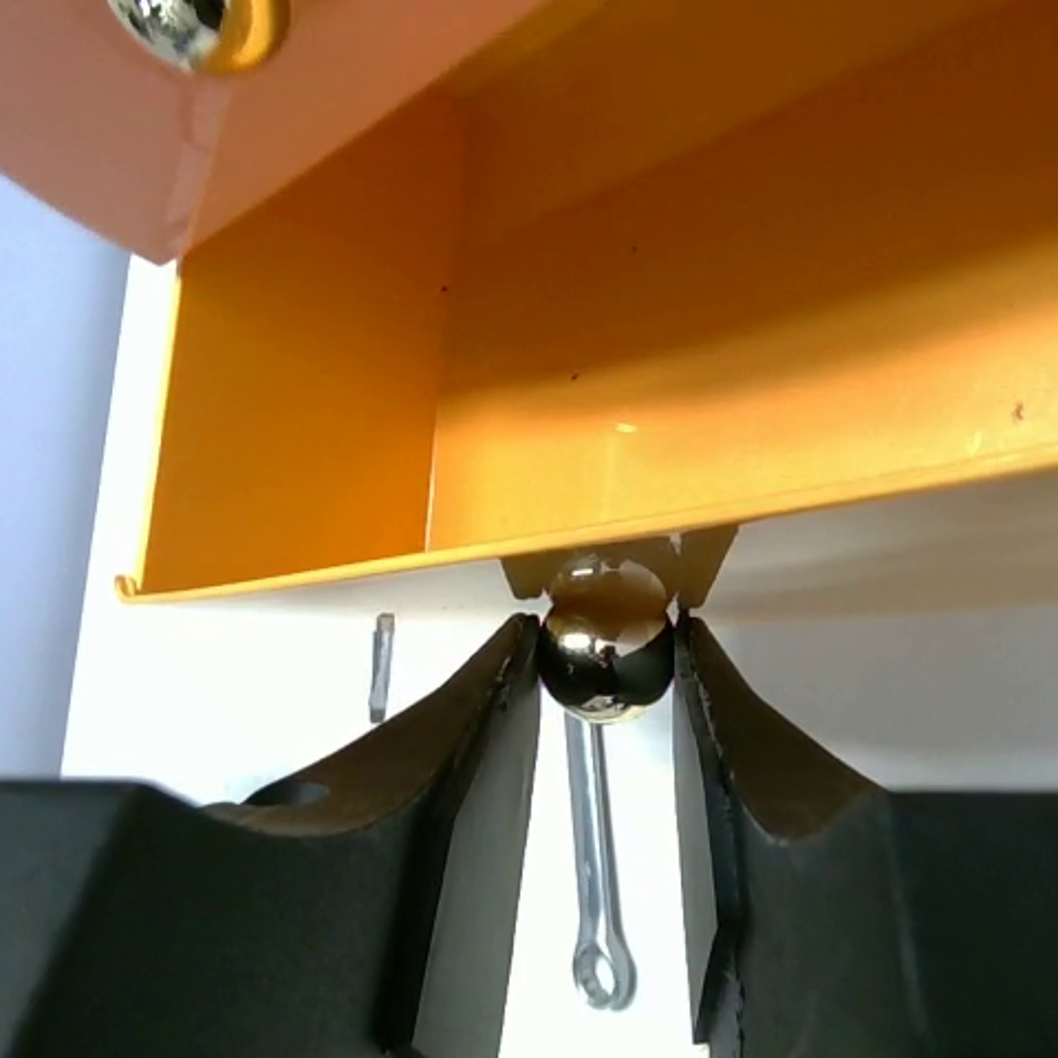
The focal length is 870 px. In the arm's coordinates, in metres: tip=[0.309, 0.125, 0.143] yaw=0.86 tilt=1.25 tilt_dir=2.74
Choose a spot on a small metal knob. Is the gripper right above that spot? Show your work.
Small metal knob: at (192, 34)
Spot straight below the gripper: (930, 683)
Gap right in the image ~ 0.009 m, ignoring height (the point only appears left of the landing spot because of the viewpoint)
Gap up in the image ~ 0.063 m
Image right, in the arm's axes = (cos(yaw), sin(yaw)) = (cos(0.86), sin(0.86)) = (0.652, 0.758)
Image up, in the arm's axes = (-sin(yaw), cos(yaw)) = (-0.758, 0.652)
Move = gap right * image right + gap up * image up = 0.009 * (0.652, 0.758) + 0.063 * (-0.758, 0.652) = (-0.042, 0.048) m
New position = tip + move = (0.309, 0.125) + (-0.042, 0.048) = (0.267, 0.173) m
Length of the move = sqrt((-0.042)**2 + 0.048**2) = 0.064 m
Lined up (within 0.02 m)? 0.064 >= 0.02, so no
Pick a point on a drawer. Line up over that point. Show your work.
Drawer: at (682, 265)
Spot straight below the gripper: (930, 683)
Gap right in the image ~ -0.008 m
Gap up in the image ~ 0.088 m
Image right, in the arm's axes = (cos(yaw), sin(yaw)) = (cos(0.86), sin(0.86)) = (0.652, 0.758)
Image up, in the arm's axes = (-sin(yaw), cos(yaw)) = (-0.758, 0.652)
Move = gap right * image right + gap up * image up = -0.008 * (0.652, 0.758) + 0.088 * (-0.758, 0.652) = (-0.072, 0.051) m
New position = tip + move = (0.309, 0.125) + (-0.072, 0.051) = (0.237, 0.176) m
Length of the move = sqrt((-0.072)**2 + 0.051**2) = 0.088 m
Already lined up (within 0.02 m)? 0.088 >= 0.02, so no
